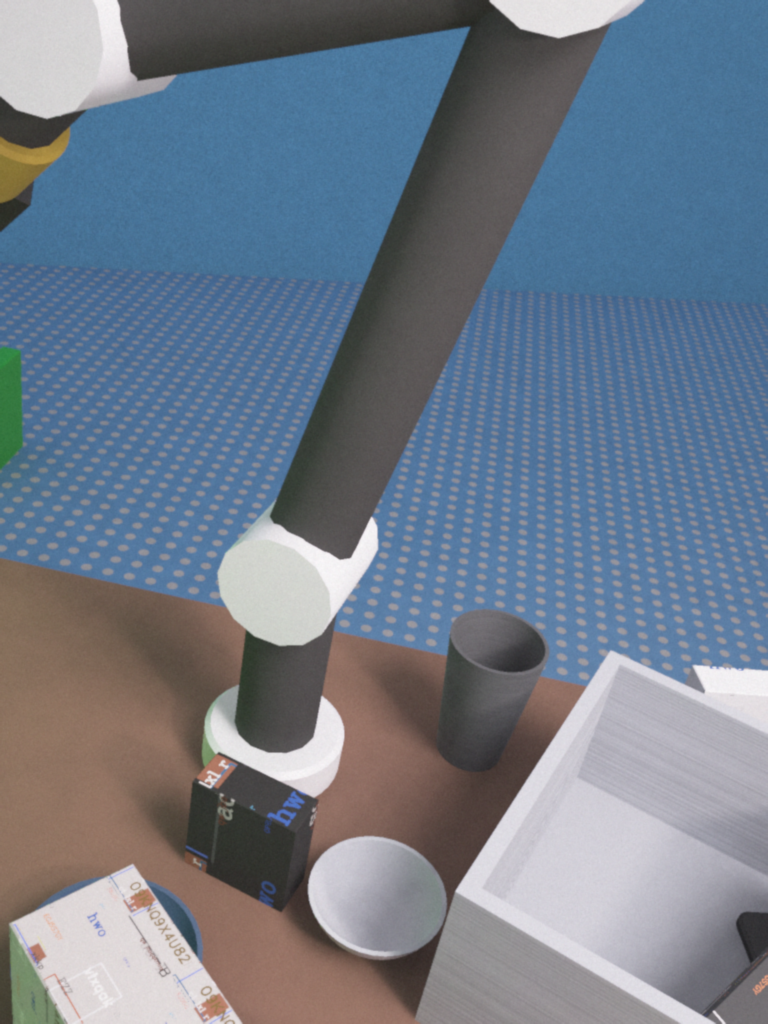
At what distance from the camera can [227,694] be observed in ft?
2.541

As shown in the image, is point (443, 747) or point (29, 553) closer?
point (443, 747)

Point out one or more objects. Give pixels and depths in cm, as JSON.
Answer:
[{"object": "cup", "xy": [483, 691], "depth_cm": 74.4}, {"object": "box", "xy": [249, 830], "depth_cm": 64.2}]

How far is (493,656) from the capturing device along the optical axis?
809mm

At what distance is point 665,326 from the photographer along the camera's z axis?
14.414 ft

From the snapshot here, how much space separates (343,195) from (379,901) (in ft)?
11.928

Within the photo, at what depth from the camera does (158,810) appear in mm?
718

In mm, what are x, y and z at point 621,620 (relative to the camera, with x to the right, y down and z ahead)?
(582, 266, 2539)

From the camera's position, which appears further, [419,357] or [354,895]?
[354,895]

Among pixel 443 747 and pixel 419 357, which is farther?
pixel 443 747

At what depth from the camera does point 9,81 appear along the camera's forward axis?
0.505 meters

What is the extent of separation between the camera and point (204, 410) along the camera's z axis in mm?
3083

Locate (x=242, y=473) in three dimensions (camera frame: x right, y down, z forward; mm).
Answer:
(-385, -105, 2819)

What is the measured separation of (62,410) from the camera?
294.2 centimetres

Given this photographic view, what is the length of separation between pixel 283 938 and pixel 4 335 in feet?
9.774

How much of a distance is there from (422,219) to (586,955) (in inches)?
15.19

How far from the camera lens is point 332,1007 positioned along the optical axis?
2.026 ft

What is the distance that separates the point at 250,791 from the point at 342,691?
0.213 m
